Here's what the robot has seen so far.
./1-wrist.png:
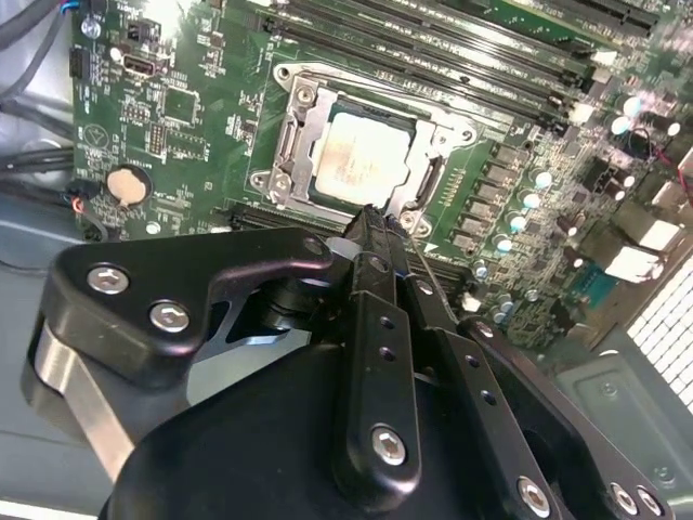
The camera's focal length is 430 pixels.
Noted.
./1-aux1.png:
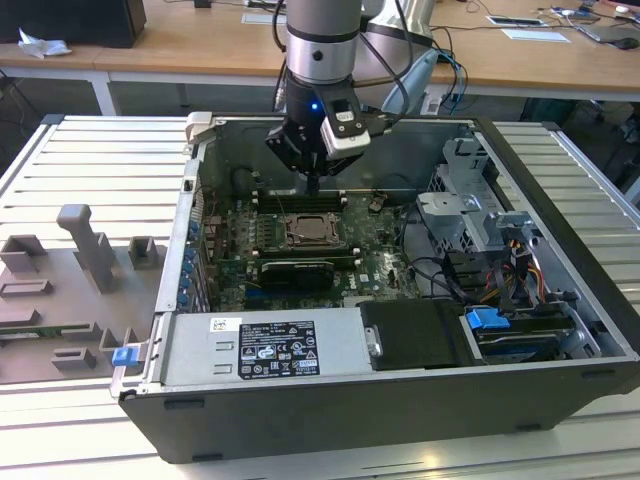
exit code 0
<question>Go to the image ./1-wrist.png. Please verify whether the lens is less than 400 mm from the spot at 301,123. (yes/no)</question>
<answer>Yes</answer>
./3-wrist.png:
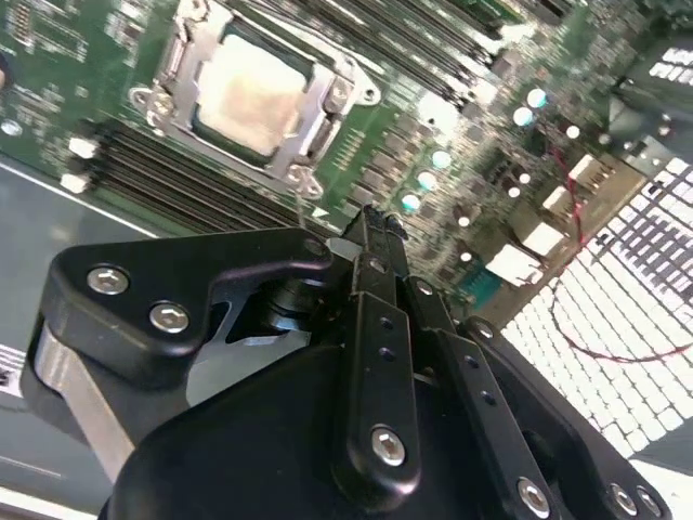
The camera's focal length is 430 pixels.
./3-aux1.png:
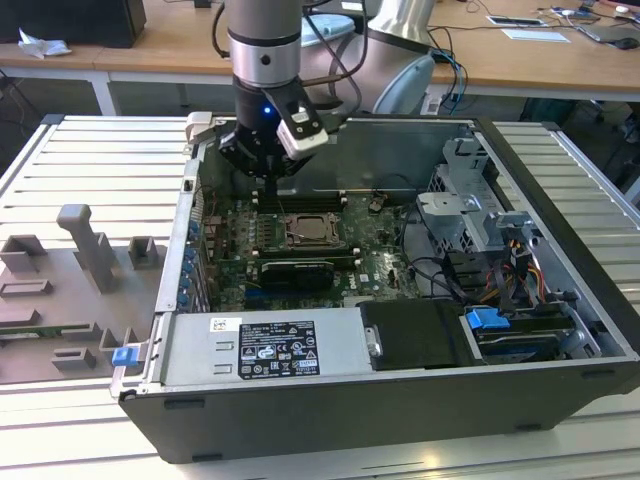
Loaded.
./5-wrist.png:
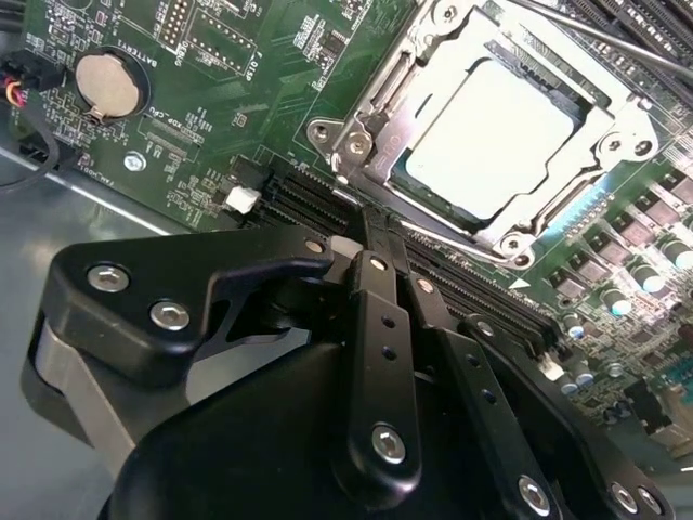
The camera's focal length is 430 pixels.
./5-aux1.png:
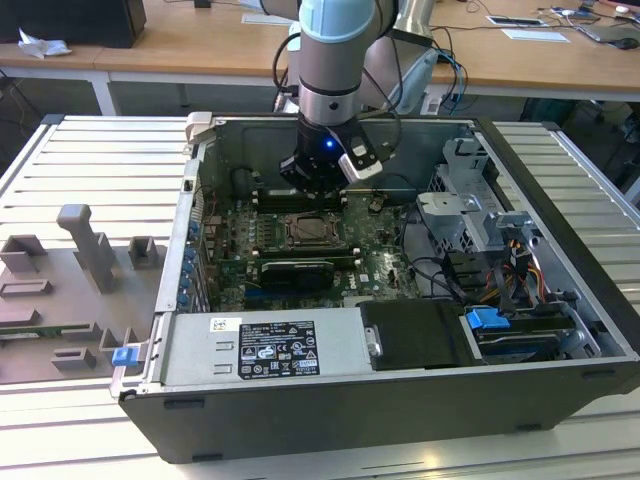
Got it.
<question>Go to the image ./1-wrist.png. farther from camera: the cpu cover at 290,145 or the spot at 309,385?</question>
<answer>cpu cover at 290,145</answer>
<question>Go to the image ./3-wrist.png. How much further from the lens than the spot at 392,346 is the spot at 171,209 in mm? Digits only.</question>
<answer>146</answer>
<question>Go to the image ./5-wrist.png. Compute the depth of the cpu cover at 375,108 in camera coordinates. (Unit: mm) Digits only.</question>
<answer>137</answer>
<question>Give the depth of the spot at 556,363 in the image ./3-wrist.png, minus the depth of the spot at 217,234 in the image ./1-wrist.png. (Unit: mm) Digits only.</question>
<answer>87</answer>
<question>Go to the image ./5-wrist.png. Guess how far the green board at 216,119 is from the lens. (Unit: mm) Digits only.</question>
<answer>147</answer>
